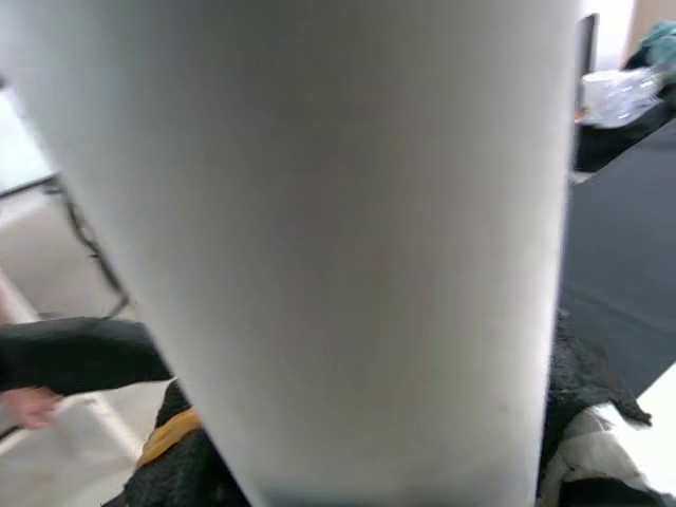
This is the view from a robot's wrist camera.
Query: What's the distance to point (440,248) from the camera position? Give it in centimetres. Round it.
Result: 5
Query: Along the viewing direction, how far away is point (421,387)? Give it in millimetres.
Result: 54
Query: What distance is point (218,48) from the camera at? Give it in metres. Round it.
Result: 0.04
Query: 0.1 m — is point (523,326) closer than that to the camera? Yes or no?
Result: Yes
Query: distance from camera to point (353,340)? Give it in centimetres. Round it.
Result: 5
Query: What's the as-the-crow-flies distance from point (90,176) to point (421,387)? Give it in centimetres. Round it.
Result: 5
